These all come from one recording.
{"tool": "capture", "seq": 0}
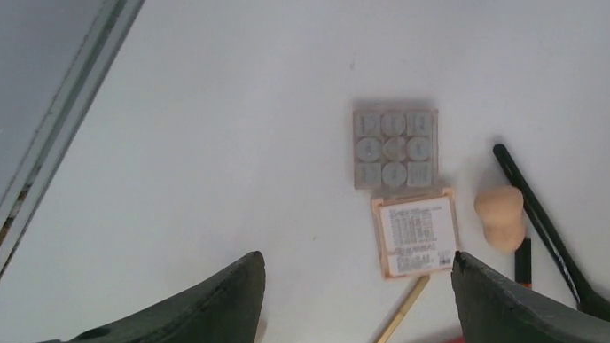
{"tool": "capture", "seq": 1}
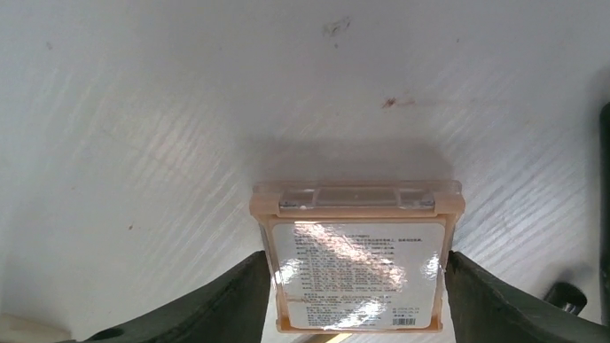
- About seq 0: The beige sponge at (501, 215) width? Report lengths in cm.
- about 3.3 centimeters
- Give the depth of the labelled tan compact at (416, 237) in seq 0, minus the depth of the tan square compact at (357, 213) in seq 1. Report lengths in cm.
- 19.5 centimeters
